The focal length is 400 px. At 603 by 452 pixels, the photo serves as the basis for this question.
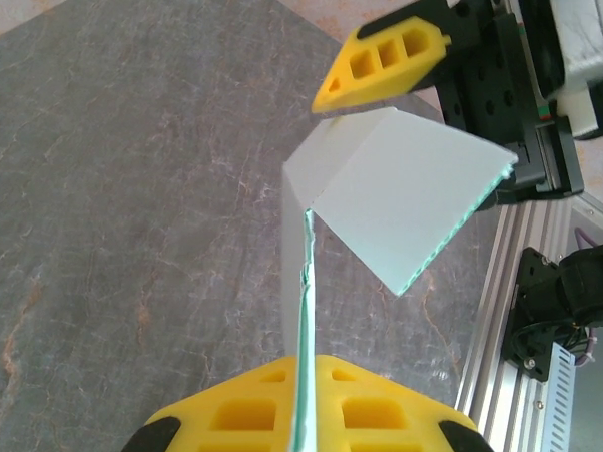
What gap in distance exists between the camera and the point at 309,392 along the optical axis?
7.0 cm

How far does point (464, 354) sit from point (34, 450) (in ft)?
1.522

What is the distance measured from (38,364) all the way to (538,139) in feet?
1.354

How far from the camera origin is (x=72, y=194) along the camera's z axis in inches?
16.65

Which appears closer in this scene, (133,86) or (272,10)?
(133,86)

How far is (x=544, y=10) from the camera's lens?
0.387 ft

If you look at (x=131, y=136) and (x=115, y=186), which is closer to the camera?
(x=115, y=186)

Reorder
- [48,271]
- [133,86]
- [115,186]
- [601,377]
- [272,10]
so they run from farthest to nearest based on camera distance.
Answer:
1. [272,10]
2. [601,377]
3. [133,86]
4. [115,186]
5. [48,271]

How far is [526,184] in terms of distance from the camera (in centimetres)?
16.9

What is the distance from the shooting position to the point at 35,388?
0.339m

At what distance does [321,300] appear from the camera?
0.465m

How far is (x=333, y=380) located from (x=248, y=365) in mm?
354

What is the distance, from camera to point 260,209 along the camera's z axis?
0.493m

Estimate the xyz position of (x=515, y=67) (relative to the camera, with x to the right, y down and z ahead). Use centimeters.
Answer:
(8.8, -6.5, 16.1)

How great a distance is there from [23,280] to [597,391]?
72.8 centimetres

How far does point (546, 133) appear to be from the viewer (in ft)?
0.552

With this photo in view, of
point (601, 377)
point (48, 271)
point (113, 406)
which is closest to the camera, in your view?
point (113, 406)

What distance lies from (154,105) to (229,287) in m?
0.259

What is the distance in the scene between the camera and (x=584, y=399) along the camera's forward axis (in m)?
0.534

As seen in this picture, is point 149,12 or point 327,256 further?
point 149,12

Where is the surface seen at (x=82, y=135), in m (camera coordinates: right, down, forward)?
(-0.254, -0.105, 0.456)

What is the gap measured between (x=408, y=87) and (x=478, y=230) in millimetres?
477

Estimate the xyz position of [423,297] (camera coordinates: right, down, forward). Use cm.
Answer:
(16.1, 9.4, 51.7)
